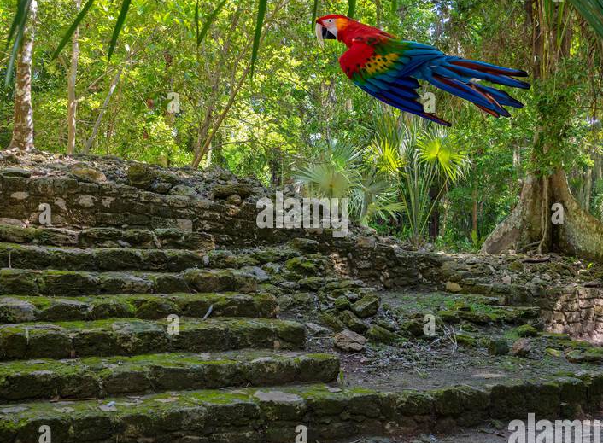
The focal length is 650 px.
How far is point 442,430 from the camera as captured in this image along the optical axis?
15.0 feet

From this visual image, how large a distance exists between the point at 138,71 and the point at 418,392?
8.52 metres

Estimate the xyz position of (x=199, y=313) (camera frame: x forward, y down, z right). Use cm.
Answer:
(535, 76, -84)

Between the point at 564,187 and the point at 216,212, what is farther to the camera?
the point at 564,187

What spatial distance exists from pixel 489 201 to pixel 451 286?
340 inches

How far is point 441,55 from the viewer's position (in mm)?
3369

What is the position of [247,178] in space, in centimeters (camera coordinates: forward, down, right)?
(891, -57, -73)

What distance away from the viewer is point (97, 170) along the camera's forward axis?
25.9ft

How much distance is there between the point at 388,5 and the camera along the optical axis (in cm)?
992

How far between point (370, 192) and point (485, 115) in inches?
129

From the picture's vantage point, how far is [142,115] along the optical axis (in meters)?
12.5

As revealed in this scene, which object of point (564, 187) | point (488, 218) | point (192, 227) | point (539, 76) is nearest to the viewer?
point (539, 76)

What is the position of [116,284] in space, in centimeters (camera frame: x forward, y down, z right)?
(557, 54, -158)

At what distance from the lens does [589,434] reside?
187 inches

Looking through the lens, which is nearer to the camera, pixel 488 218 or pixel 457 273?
pixel 457 273

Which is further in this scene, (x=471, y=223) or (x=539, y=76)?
(x=471, y=223)

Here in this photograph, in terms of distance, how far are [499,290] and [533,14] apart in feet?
13.7

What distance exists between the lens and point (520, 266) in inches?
372

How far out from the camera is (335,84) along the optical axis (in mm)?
14166

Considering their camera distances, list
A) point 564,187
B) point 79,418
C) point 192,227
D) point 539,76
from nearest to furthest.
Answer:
point 79,418
point 539,76
point 192,227
point 564,187

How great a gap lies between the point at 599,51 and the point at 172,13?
8.94 metres

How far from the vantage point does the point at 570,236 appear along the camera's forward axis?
33.9ft

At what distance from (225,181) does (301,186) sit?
2.78 metres
